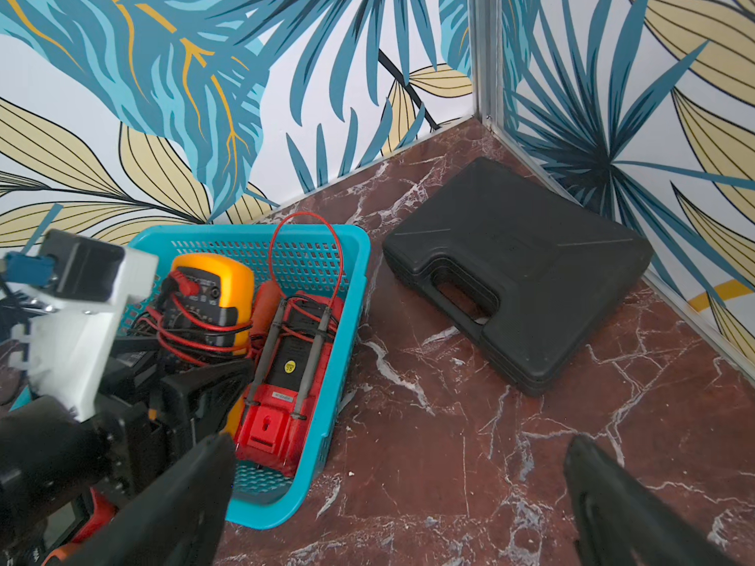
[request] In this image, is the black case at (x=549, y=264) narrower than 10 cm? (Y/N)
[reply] N
